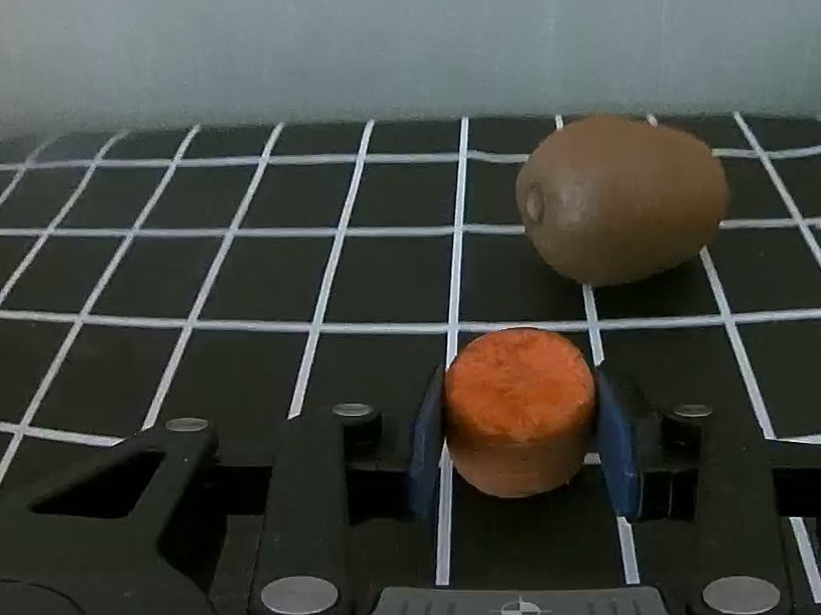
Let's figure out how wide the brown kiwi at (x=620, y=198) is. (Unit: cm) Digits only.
5.8

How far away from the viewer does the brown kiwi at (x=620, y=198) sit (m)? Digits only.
0.198

